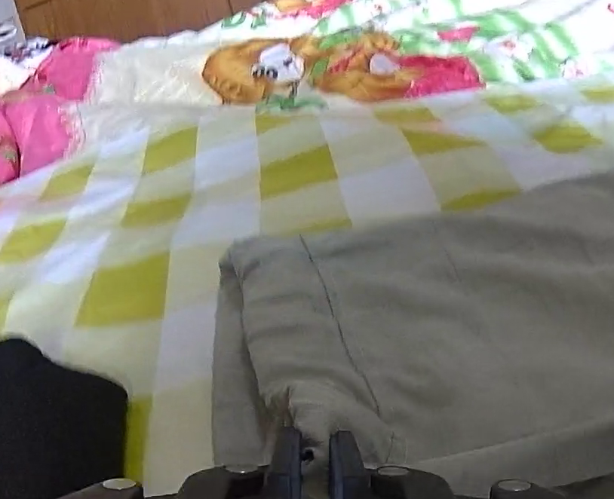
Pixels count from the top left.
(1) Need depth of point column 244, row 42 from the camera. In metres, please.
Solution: around 0.783 metres
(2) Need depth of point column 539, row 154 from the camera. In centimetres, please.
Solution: around 36.5 centimetres
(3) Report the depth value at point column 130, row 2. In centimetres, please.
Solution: around 202.8 centimetres
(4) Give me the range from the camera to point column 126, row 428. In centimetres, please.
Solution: around 23.4 centimetres
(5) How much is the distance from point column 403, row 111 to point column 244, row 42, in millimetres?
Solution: around 358 millimetres
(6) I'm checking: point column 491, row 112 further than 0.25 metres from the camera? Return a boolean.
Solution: true
